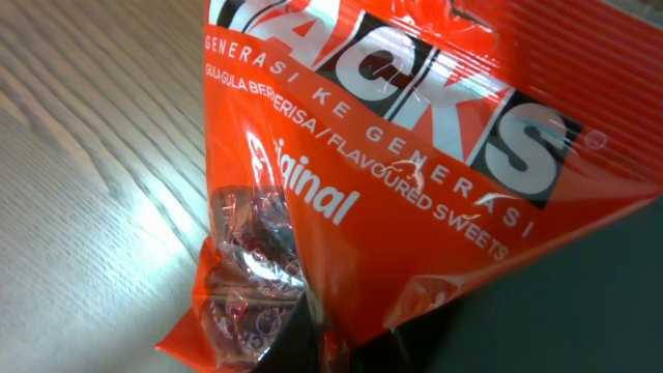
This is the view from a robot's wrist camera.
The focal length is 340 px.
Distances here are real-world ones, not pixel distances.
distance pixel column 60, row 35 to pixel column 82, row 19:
0.7 inches
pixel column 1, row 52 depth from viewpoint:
8.0 inches
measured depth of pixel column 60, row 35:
8.0 inches
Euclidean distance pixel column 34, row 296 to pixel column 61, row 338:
1.4 inches
